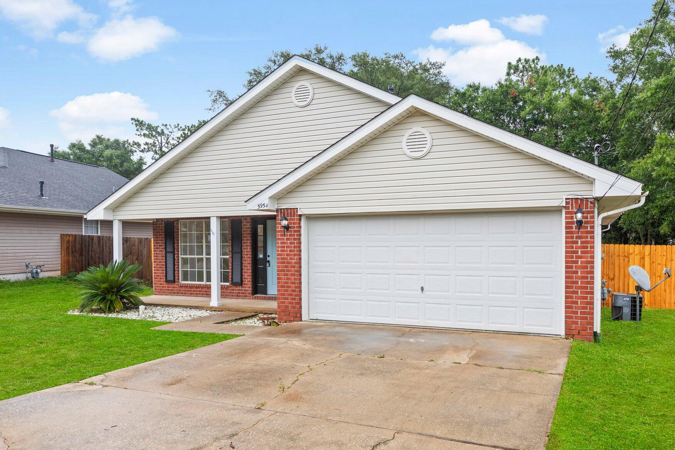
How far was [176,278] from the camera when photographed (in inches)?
570

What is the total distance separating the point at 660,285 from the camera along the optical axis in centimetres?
1228

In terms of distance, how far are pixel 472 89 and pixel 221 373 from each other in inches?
990

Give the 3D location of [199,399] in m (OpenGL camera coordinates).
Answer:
(-1.47, -1.86, -5.19)

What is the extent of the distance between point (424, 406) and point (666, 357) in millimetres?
4416

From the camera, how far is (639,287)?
32.4 feet

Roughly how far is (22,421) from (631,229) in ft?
76.5

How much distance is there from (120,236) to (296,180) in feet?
22.4

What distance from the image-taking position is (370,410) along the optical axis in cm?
470

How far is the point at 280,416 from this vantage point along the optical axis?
4.60 metres

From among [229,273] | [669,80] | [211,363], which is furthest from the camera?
[669,80]

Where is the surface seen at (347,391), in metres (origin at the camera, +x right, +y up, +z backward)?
(0.11, -1.85, -5.32)

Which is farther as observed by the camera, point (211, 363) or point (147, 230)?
point (147, 230)

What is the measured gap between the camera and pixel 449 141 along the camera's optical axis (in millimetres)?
8412

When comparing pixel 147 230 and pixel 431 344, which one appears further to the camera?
pixel 147 230

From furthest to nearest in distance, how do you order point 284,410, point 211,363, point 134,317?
1. point 134,317
2. point 211,363
3. point 284,410

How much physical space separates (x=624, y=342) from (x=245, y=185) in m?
9.08

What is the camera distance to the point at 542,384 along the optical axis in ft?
17.6

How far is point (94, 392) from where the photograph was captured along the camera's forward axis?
5550mm

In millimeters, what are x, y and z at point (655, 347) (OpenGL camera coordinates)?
(5081, -1965, -7440)

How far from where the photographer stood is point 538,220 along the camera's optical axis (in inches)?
313

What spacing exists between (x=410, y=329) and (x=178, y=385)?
14.4ft

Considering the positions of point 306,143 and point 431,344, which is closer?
point 431,344
